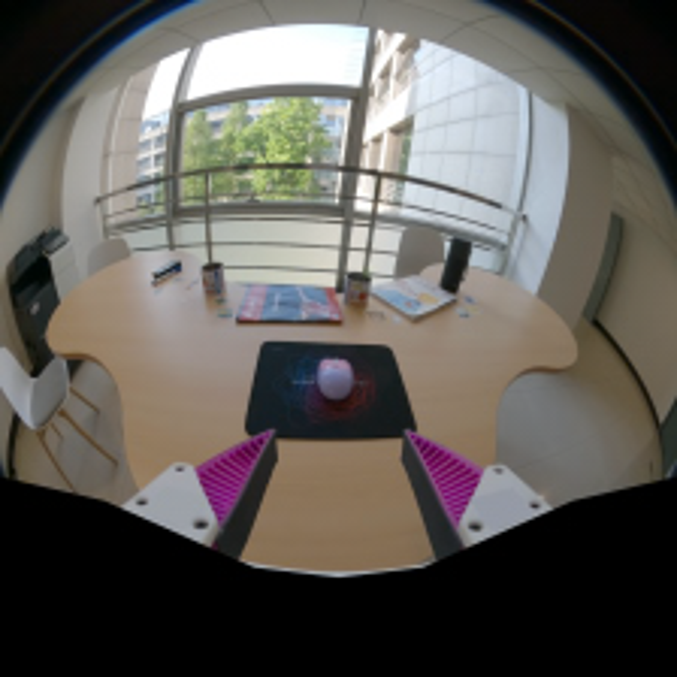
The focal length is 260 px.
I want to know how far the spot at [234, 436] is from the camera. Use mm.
388
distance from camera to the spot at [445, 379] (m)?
0.553
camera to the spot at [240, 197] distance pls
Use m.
1.759
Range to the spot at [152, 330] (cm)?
57.6
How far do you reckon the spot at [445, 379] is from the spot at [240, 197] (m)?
1.970
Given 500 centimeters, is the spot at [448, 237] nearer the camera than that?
yep
